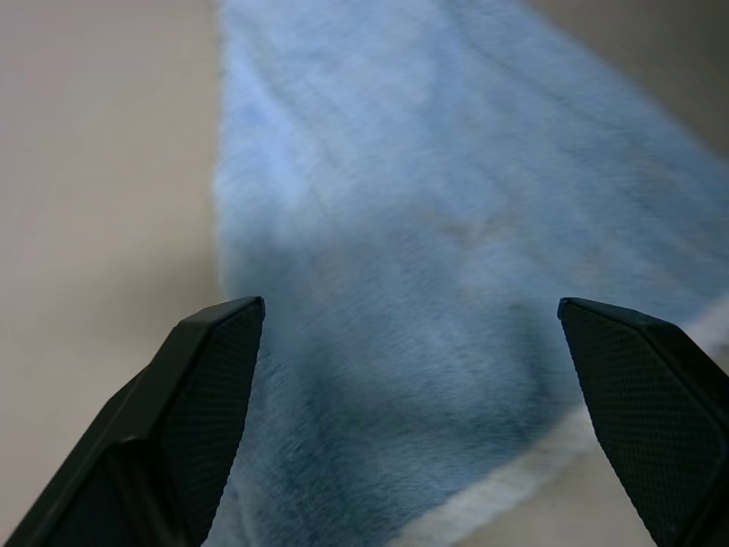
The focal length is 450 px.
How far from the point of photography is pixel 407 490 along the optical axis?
10.0 centimetres

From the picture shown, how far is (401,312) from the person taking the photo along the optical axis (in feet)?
0.413

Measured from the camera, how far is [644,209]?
0.444ft

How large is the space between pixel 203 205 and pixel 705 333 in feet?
0.522

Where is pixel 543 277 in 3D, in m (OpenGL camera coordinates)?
(0.052, -0.001, -0.130)

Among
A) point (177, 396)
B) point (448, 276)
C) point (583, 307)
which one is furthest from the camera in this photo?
point (448, 276)

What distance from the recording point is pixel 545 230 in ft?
0.446

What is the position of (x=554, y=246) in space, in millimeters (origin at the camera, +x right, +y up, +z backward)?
(57, 9, -134)

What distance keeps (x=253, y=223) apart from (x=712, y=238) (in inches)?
5.50

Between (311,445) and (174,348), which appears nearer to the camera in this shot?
(174,348)

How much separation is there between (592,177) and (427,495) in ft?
0.355

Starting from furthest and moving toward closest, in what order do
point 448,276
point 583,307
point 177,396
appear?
point 448,276 → point 583,307 → point 177,396

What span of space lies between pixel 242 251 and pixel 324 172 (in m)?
0.038

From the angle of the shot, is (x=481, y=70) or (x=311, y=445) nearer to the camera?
(x=311, y=445)

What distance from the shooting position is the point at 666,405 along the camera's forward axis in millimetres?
68

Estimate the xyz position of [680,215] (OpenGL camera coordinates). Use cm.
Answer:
(9.4, 1.8, -13.3)

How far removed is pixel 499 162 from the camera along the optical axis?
0.485 feet

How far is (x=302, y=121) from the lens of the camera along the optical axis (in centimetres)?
16.4

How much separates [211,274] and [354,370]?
0.059 m

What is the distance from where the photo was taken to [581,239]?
134 mm

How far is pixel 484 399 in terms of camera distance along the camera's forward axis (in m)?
0.111

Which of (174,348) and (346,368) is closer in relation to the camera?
(174,348)

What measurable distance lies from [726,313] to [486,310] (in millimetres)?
66
